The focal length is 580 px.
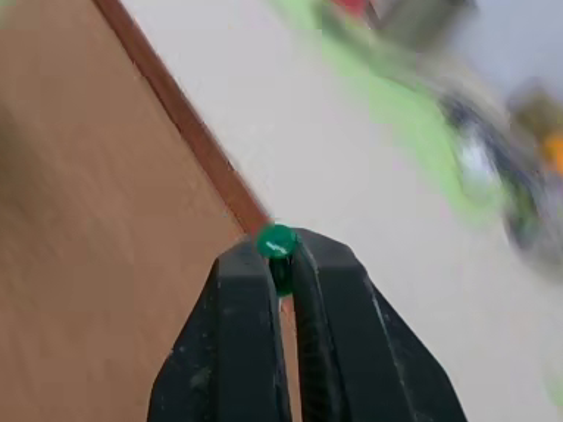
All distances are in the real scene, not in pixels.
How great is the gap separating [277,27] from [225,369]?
421 mm

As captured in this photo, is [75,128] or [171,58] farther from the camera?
[171,58]

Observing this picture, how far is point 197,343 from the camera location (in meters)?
0.071

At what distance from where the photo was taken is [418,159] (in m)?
0.433

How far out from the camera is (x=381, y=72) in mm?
499

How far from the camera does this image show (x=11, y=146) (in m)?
0.231

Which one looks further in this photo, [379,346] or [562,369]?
[562,369]

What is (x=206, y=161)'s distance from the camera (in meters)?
0.288

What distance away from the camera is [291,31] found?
46.2 cm

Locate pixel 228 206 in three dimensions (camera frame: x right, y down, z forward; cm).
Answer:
(-2.5, -0.2, 27.6)

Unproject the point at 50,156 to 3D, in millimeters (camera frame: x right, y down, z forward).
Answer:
(-98, -23, 239)

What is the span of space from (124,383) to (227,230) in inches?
3.63

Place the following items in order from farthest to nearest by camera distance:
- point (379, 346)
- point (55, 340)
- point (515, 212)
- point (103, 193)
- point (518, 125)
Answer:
1. point (518, 125)
2. point (515, 212)
3. point (103, 193)
4. point (55, 340)
5. point (379, 346)

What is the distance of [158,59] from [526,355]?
0.885ft

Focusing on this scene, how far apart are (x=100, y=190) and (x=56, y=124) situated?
0.133 ft

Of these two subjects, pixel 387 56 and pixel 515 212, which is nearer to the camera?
pixel 515 212

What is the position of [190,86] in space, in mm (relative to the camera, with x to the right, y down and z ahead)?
(-54, -74, 338)

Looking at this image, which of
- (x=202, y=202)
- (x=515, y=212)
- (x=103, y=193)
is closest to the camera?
(x=103, y=193)

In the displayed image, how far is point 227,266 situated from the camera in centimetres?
8.2

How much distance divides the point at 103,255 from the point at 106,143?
6.4 centimetres

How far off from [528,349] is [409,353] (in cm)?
31.5

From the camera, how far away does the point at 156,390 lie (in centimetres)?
6.6

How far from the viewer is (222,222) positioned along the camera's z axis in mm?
267
